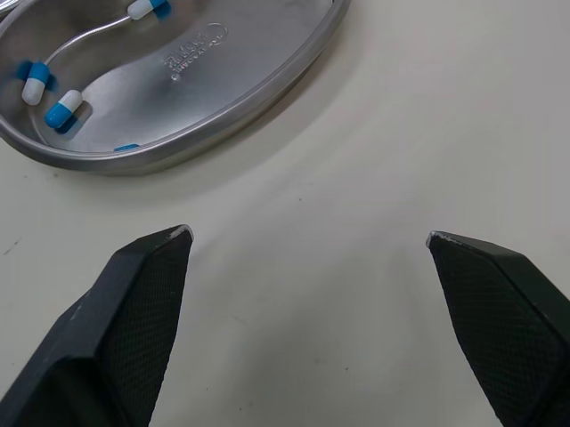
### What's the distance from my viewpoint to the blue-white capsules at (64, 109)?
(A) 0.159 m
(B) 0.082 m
A

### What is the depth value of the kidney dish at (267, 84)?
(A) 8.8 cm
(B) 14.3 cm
B

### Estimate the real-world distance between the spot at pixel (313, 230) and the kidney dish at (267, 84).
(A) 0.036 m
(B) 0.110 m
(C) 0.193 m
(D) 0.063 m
D

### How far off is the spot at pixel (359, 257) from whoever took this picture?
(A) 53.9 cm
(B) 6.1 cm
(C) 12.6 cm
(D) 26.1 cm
C

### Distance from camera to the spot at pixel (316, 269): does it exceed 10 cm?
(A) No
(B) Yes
B

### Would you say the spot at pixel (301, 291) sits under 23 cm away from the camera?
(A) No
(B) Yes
B

